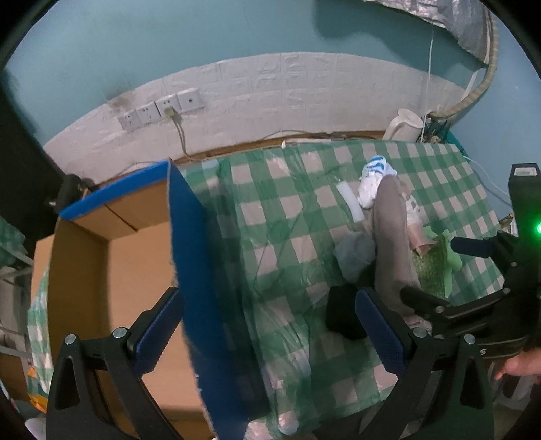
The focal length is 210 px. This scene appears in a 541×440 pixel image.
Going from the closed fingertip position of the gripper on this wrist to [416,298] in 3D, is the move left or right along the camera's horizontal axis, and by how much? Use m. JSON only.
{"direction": "right", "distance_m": 0.114}

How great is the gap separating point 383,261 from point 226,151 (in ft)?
2.607

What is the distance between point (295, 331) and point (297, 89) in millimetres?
742

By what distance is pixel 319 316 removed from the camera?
0.230 m

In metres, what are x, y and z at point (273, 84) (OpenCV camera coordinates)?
(0.015, -0.498, 0.597)

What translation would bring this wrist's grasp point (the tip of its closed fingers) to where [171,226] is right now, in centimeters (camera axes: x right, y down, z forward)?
(-8.1, -3.6, 2.9)

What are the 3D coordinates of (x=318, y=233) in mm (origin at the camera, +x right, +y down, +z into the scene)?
(69, 7, 281)

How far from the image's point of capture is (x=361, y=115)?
75.0 centimetres

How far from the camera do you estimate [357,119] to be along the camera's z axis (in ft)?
2.528

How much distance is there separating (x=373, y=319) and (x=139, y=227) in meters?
0.329

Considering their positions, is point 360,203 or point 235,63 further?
point 235,63

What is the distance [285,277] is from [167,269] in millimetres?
162

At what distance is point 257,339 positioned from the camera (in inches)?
8.18

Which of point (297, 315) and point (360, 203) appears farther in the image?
point (360, 203)

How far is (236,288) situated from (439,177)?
45.1 centimetres

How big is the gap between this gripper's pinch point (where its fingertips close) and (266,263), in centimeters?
12.1

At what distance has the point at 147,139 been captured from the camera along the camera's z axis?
0.680 m

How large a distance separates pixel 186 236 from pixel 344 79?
0.773m

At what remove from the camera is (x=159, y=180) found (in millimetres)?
212

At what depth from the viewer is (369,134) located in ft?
2.765

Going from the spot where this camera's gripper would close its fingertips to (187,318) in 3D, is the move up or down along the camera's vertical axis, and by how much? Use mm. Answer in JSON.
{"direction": "down", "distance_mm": 31}

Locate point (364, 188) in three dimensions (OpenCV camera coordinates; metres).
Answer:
(0.145, -0.060, 0.288)

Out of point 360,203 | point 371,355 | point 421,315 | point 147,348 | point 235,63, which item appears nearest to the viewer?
point 147,348

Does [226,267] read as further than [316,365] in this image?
Yes

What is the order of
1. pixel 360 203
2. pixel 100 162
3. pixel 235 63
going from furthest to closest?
pixel 100 162 > pixel 235 63 > pixel 360 203

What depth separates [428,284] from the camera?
0.229 metres

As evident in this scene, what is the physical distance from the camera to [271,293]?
0.235m
